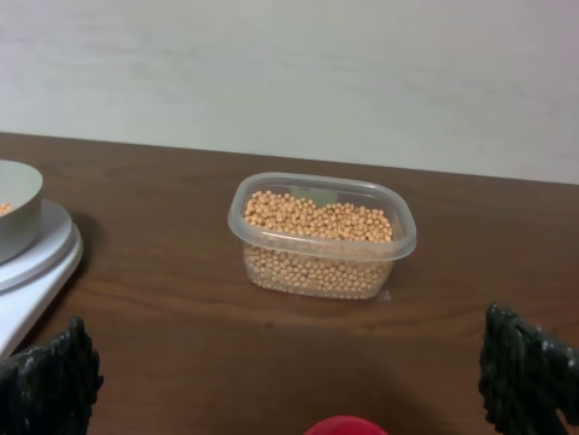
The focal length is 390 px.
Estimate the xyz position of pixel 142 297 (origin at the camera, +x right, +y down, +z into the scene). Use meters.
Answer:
(-0.126, 0.069, 0.333)

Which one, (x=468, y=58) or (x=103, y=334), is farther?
(x=468, y=58)

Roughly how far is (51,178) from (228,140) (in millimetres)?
250

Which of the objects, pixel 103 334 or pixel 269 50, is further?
pixel 269 50

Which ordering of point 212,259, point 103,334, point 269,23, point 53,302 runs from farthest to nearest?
point 269,23
point 212,259
point 53,302
point 103,334

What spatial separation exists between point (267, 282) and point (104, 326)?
13.7 cm

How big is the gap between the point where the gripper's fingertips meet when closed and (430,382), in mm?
238

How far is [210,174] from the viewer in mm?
545

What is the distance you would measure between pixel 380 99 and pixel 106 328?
465 mm

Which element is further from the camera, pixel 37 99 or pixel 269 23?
pixel 37 99

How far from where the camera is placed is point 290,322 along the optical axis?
327 mm

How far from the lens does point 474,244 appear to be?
1.500 ft

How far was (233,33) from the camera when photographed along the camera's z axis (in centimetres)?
52.8

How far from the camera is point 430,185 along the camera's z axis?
58.2 cm

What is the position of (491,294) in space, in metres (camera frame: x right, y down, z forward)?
(0.196, 0.074, 0.383)

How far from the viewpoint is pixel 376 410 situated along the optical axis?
0.267 meters

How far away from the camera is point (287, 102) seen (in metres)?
0.575

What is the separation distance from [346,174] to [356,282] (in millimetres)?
281

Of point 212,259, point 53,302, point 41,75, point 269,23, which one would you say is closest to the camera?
point 53,302

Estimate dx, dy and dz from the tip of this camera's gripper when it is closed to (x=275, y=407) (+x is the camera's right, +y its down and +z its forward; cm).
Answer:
(-0.6, 9.2, 16.6)

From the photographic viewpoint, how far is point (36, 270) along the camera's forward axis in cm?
30.2

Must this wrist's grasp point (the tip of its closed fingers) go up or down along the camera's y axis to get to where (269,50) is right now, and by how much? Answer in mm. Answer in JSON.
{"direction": "up", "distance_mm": 266}

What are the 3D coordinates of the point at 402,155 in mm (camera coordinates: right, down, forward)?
(176, -97, 617)

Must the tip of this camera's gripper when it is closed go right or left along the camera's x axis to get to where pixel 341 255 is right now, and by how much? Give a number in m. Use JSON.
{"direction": "right", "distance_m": 0.043}

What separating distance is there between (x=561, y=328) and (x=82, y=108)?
25.76 inches

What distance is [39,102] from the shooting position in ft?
1.886

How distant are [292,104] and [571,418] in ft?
1.811
